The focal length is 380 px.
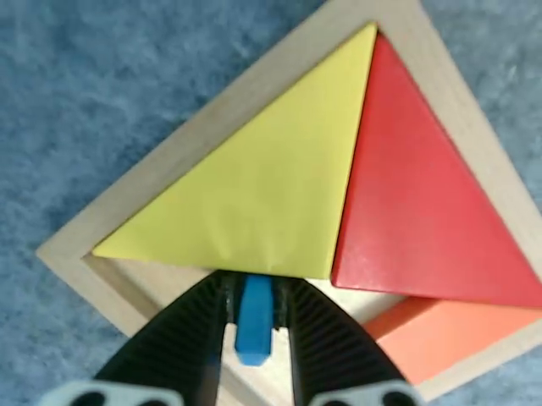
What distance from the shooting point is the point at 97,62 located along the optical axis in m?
0.10

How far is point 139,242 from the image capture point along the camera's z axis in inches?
4.35

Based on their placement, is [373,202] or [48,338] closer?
[373,202]

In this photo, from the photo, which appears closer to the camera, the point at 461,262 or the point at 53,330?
the point at 461,262

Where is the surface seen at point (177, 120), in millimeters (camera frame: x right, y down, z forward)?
(-29, -23, 107)

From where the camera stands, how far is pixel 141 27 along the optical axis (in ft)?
0.32

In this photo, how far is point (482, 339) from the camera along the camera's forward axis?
0.390 feet

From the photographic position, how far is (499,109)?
0.11 metres

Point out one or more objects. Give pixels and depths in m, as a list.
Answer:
- square wooden tray (75, 253): 0.113 m
- large yellow triangle (255, 187): 0.104 m
- large red triangle (415, 194): 0.102 m

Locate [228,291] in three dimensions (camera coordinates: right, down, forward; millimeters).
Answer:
(-15, 25, 108)

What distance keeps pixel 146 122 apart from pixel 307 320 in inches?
2.74

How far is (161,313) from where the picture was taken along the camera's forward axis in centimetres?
9.6

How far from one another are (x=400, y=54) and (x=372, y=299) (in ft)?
0.24

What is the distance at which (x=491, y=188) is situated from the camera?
0.10 metres

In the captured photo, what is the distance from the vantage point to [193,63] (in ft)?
0.33

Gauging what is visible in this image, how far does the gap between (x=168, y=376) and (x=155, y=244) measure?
0.04 metres
